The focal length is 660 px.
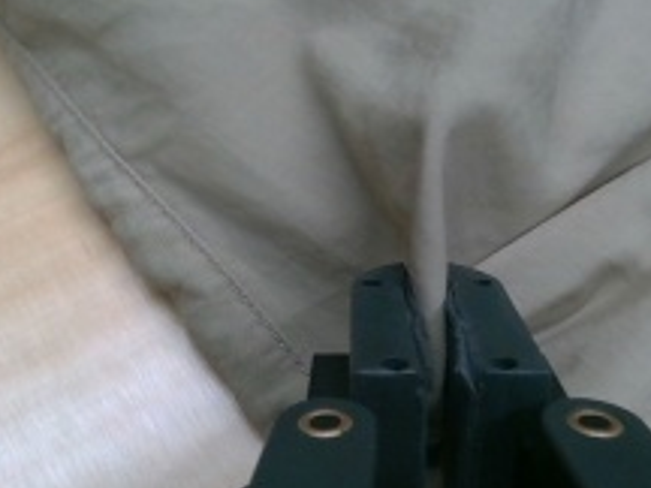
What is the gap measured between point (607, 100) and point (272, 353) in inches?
3.99

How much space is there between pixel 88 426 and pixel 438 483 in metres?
0.064

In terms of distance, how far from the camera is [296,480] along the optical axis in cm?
6.2

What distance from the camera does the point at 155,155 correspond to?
12.9cm

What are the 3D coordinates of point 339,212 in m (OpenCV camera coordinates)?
(0.003, -0.006, 0.124)

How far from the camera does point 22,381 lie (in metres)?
0.119

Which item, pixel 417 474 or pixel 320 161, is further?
pixel 320 161

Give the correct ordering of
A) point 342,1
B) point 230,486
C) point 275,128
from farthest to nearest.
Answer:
point 342,1
point 275,128
point 230,486

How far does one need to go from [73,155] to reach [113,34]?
0.028 m

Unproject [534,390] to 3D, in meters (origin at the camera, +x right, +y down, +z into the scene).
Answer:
(0.025, 0.017, 0.076)

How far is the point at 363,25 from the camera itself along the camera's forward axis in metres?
0.151

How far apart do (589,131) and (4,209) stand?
0.415 ft

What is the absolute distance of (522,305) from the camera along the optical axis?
0.117 m

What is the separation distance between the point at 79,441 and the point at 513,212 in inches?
3.64

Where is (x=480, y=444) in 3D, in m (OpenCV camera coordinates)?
(0.019, 0.024, 0.077)

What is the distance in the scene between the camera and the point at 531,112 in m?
0.139

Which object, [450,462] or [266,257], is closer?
[450,462]

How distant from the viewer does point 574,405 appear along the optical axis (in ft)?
0.240

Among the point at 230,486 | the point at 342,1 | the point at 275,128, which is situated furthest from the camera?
the point at 342,1

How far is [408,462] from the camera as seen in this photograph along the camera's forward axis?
0.253 feet

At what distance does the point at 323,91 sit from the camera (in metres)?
0.137

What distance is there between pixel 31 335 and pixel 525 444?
9.3 cm

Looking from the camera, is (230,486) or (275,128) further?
(275,128)
